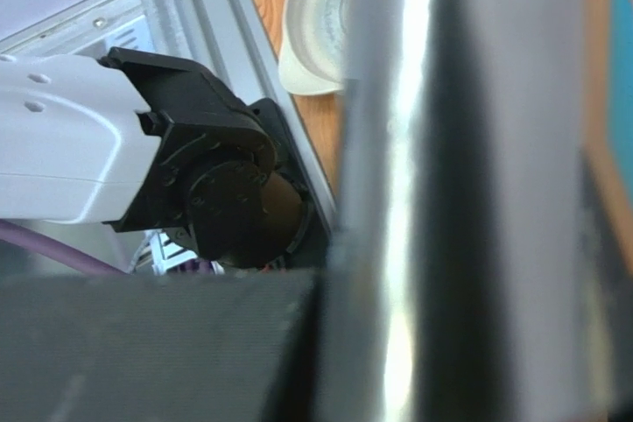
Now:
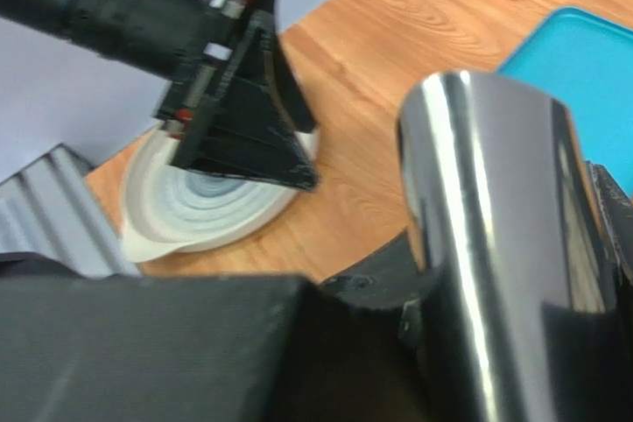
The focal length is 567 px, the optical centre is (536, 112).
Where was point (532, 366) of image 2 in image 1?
moved
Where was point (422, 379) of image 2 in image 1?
on the gripper
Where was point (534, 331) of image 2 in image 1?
moved
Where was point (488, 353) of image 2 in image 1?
moved
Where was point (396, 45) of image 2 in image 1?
out of view
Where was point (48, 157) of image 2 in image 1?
out of view
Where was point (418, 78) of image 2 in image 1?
out of view
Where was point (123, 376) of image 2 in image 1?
on the gripper
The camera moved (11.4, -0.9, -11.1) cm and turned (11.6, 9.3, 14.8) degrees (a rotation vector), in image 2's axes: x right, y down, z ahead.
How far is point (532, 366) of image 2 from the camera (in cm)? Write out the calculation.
Same point in image 1: it moved, so can't triangulate
Estimated depth: about 7.6 cm
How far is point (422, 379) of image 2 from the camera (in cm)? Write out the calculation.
Same point in image 1: it moves with the camera, so can't triangulate
Estimated depth: about 6.4 cm
